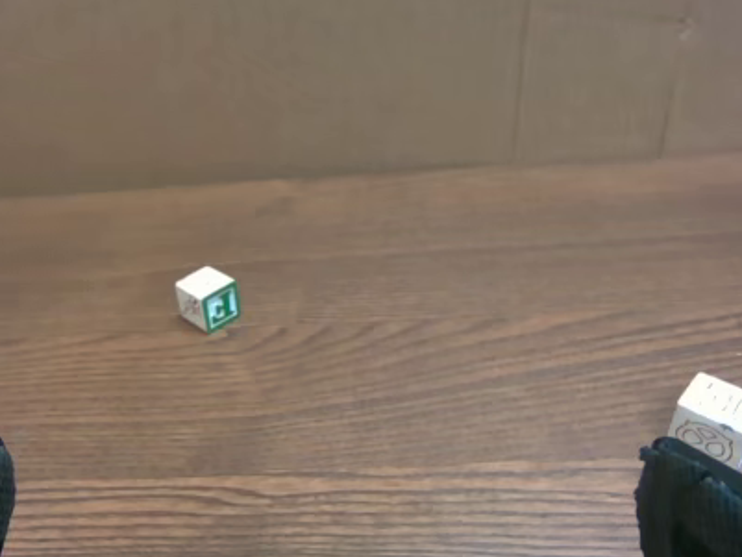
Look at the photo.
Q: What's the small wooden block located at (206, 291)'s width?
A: Probably around 4.0 cm.
